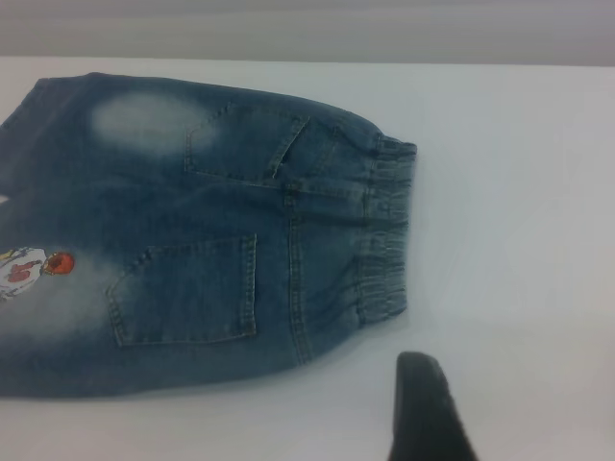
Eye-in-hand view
Roughly how far is point (119,267) from the table at pixel (519,241) in the actual scene? Not visible? Then just say 'absent'.
=> I get 350 millimeters.
